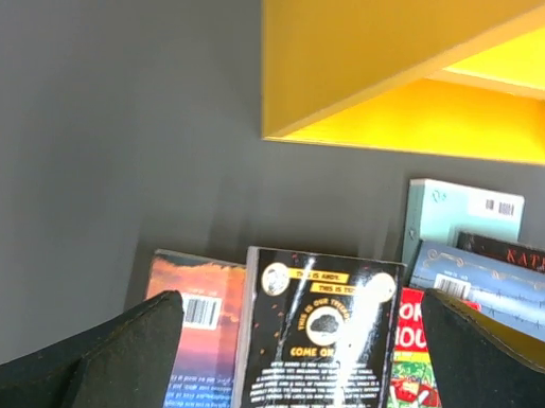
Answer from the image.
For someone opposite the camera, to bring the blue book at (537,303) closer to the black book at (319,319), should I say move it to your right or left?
right
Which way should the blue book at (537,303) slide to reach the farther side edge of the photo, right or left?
left
